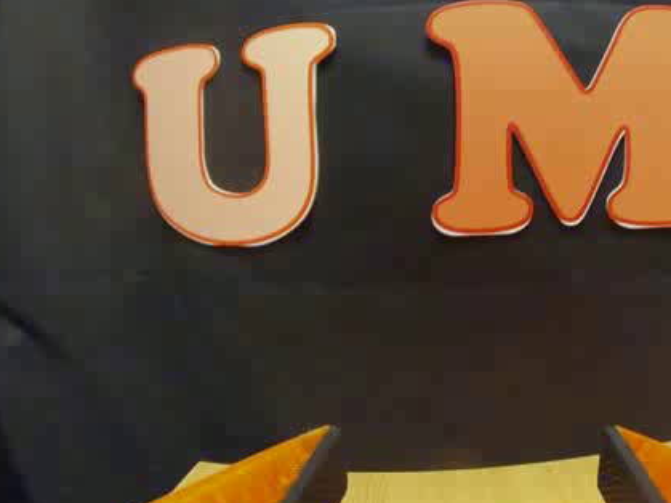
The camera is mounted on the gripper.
Need depth of the black cloth wall at [470, 333] from the camera. Round it.
roughly 65cm
Need depth of point [260, 415] from the camera. Round it.
roughly 73cm
Need depth of point [410, 109] from the camera. Round it.
roughly 62cm
Need depth of point [60, 396] from the camera. Round it.
roughly 70cm
Need depth of point [535, 309] from the camera. Round it.
roughly 62cm
Need depth of point [98, 92] from the camera. Round it.
roughly 72cm
Along the viewing direction, how far away is point [220, 234]? Round it.
roughly 69cm
Estimate depth: point [410, 345]. Round it.
roughly 67cm
